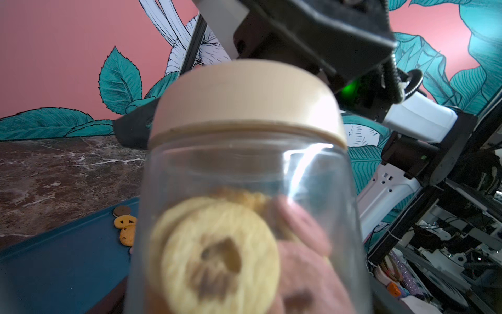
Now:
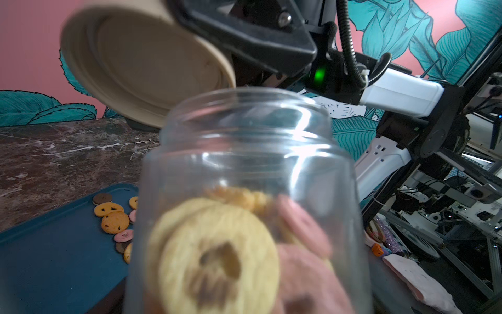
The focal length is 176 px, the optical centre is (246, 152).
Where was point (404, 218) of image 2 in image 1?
[424, 256]
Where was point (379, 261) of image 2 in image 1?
[395, 301]
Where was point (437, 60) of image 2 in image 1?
[452, 95]
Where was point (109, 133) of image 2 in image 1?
[132, 148]
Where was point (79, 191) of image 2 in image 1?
[102, 202]
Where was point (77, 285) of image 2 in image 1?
[93, 295]
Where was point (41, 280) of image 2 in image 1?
[63, 285]
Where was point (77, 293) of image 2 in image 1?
[93, 302]
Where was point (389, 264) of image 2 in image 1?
[407, 307]
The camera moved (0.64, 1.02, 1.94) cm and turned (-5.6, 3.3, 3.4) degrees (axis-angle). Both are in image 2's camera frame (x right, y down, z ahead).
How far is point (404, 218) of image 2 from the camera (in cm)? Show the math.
Match in image 1: (424, 256)
Lens distortion: small, but non-square pixels can throw off triangulation
Depth by eye ≈ 98.5 cm
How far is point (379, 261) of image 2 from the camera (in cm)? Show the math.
Match in image 1: (395, 301)
Lens distortion: small, but non-square pixels can throw off triangulation
Depth by eye ≈ 60.0 cm
